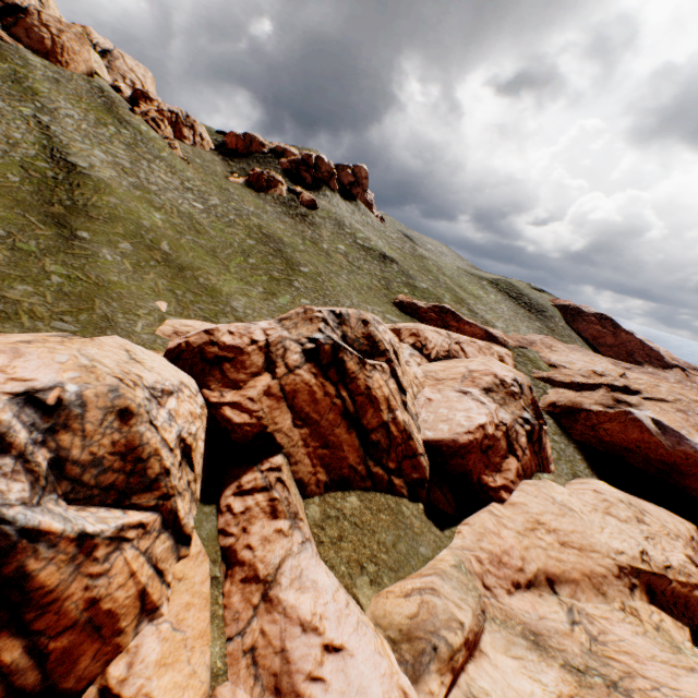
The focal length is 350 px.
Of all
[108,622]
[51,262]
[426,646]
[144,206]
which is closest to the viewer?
[108,622]

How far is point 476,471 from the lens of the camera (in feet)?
76.5

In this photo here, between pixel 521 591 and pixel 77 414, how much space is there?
22.0m

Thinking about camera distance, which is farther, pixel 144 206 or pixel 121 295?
pixel 144 206

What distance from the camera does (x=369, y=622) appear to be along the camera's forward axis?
13.8 m

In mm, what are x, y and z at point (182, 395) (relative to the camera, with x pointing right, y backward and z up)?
(-7517, -15773, -2095)

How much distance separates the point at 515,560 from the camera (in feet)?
64.0

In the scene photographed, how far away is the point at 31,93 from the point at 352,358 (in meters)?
45.8

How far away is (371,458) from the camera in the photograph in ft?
68.0

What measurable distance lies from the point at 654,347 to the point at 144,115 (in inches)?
3984

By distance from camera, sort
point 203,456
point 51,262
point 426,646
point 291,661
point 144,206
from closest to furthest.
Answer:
point 291,661
point 426,646
point 203,456
point 51,262
point 144,206

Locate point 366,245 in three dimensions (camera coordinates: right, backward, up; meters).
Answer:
(3.01, -58.34, 17.23)

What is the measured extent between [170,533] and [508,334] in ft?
176

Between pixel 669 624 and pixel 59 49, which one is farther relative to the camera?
pixel 59 49

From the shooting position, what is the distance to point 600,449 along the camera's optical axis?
3719cm

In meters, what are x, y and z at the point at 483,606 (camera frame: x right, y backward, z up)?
(6.11, -15.84, -11.71)

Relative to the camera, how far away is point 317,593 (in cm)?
1401

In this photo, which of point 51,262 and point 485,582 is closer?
point 485,582

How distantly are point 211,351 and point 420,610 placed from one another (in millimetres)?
15601

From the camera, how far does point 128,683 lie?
411 inches

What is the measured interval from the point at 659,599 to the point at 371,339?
2278 centimetres

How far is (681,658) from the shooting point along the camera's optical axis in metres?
16.2

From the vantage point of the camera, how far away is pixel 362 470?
20.3 metres
